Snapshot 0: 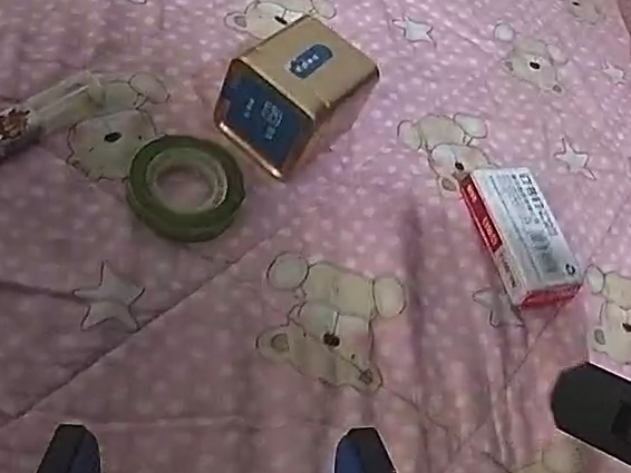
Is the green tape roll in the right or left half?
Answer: left
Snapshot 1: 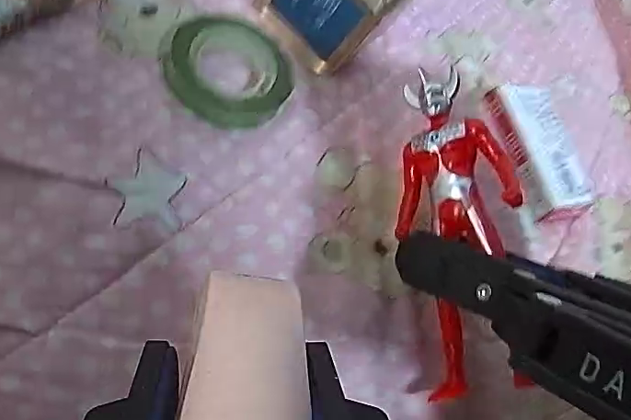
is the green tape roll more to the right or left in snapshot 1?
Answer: left
